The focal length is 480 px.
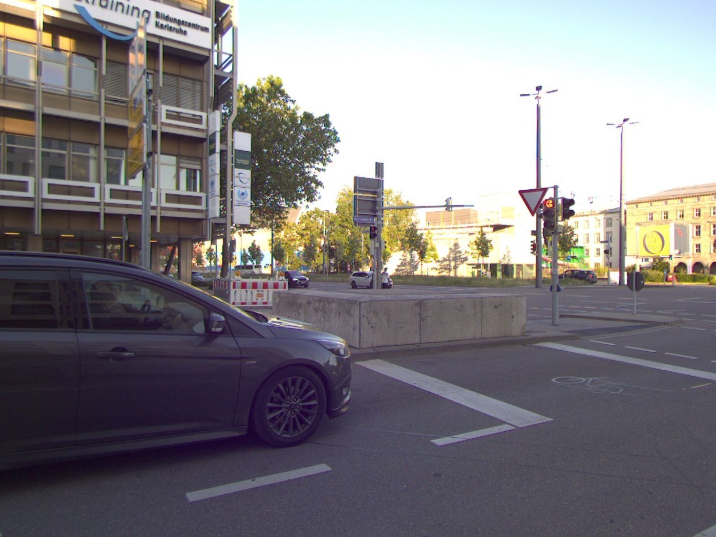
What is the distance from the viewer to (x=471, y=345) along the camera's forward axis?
845 centimetres

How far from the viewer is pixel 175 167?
24.8 m

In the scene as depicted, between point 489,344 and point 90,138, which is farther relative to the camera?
point 90,138

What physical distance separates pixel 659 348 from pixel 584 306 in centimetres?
970

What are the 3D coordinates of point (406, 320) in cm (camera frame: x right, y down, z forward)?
(80, 84, 814)

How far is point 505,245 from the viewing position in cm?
7851

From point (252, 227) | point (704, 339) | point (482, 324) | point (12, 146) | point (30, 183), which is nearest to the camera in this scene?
point (482, 324)

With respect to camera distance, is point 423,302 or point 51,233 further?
point 51,233

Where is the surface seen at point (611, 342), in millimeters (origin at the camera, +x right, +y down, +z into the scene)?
(4729, 1324, 9205)

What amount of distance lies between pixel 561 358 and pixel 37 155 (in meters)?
25.9

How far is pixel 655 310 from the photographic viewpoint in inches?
630

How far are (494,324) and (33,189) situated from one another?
20.3 m

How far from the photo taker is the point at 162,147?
24.3 metres

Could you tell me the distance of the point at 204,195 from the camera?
24543 millimetres

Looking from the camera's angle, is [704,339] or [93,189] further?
[93,189]

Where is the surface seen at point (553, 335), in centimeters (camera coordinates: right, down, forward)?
(384, 126, 962)

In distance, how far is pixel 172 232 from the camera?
86.8 ft

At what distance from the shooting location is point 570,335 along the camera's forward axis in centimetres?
979

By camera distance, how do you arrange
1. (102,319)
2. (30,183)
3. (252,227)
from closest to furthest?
1. (102,319)
2. (30,183)
3. (252,227)

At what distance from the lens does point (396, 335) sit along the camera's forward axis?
8.04 metres

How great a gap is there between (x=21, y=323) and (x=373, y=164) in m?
26.4

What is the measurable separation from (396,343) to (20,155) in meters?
27.0

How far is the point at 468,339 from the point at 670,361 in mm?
3013
